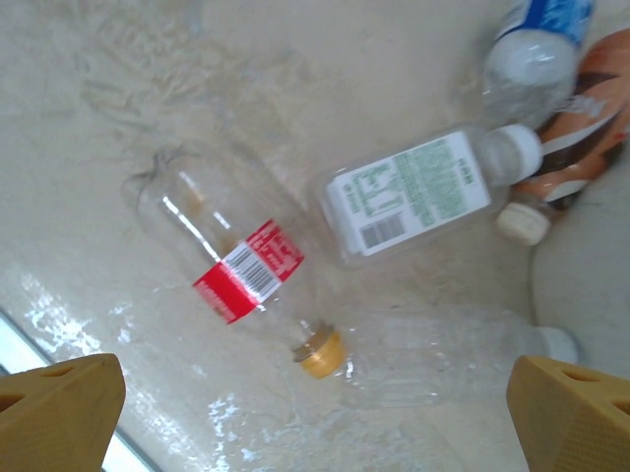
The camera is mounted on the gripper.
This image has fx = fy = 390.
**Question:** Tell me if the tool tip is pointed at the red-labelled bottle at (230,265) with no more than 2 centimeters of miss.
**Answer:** no

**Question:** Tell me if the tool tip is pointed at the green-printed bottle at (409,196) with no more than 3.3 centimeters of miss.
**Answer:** no

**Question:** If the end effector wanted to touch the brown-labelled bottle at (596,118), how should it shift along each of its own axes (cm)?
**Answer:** Move the gripper 18.5 centimeters right, 2.6 centimeters up and 19.6 centimeters forward.

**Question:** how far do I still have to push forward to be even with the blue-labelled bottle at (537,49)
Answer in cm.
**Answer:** Estimated 20.9 centimeters.

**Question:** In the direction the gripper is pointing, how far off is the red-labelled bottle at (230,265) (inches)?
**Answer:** About 4.1 inches.

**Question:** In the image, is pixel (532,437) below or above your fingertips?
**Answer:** In the image, pixel (532,437) is below the fingertips.

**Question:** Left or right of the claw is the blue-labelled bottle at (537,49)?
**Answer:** Hmm, right.

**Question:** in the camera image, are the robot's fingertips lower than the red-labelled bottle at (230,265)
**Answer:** Yes.

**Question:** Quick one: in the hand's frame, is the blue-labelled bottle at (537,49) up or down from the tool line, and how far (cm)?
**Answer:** The up/down offset of the blue-labelled bottle at (537,49) from the tool axis, in the gripper's own frame, is 6.7 centimeters up.

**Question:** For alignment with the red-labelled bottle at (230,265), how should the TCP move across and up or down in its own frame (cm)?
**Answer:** Aligning the claw with the red-labelled bottle at (230,265) in the end effector's frame takes 4.5 centimeters left and 3.4 centimeters down.

